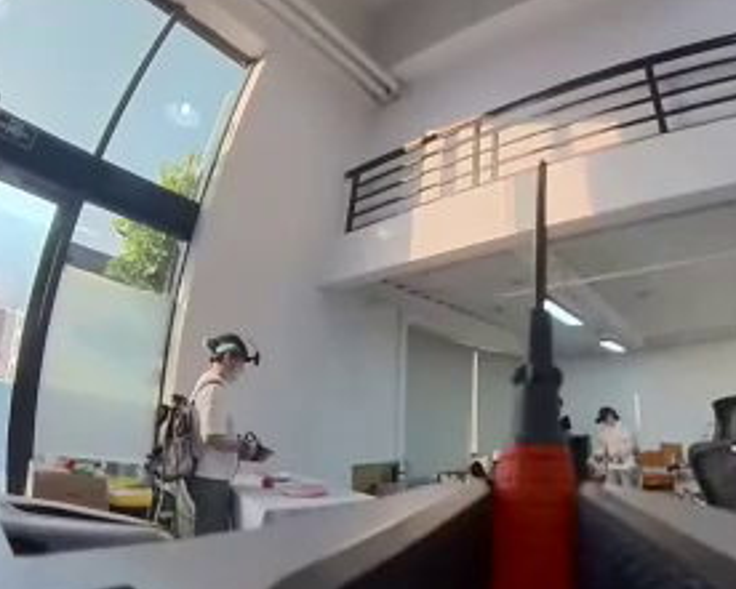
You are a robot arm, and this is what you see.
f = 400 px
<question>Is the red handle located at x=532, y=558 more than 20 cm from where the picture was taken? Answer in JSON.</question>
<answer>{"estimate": false}</answer>
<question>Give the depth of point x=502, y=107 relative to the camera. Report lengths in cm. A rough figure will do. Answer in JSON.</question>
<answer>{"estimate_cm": 319}</answer>
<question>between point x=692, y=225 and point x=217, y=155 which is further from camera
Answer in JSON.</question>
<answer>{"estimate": "point x=217, y=155"}</answer>
